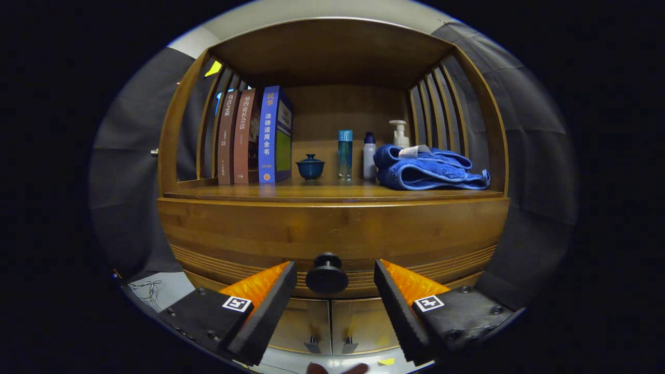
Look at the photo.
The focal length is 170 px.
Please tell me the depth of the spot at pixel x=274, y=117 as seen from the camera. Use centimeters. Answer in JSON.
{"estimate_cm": 31.9}

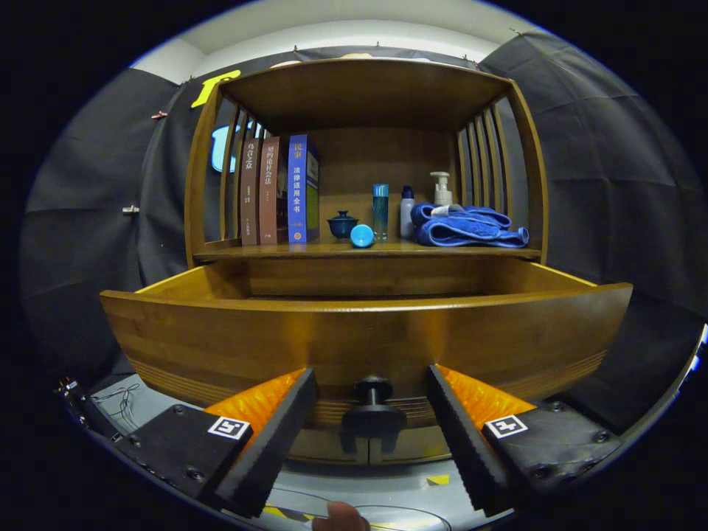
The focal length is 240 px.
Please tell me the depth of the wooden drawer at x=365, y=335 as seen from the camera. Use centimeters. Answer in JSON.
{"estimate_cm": 13.2}

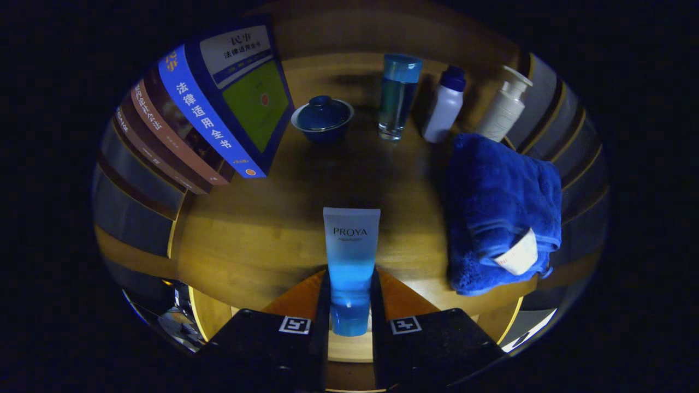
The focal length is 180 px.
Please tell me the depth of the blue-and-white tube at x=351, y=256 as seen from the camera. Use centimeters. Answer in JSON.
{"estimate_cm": 11.9}

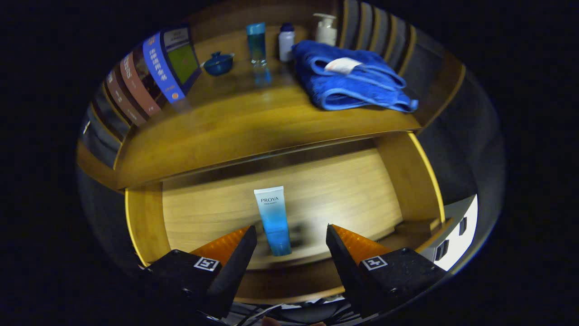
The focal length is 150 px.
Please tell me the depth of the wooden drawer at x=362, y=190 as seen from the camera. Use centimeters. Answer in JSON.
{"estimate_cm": 24.8}

